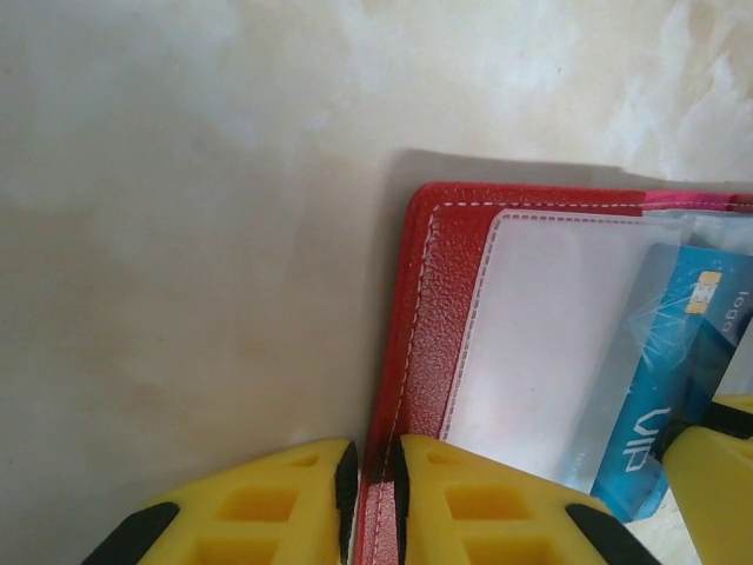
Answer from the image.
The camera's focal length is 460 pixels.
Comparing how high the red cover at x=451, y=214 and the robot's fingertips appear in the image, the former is higher.
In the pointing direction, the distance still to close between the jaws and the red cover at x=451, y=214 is 0.5 cm.
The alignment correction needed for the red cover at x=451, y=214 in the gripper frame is 1.3 cm right and 4.9 cm up.
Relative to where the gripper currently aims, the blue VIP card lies 8.5 cm right and 1.5 cm up.
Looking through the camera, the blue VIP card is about 11.8 cm away.
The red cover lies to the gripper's right.
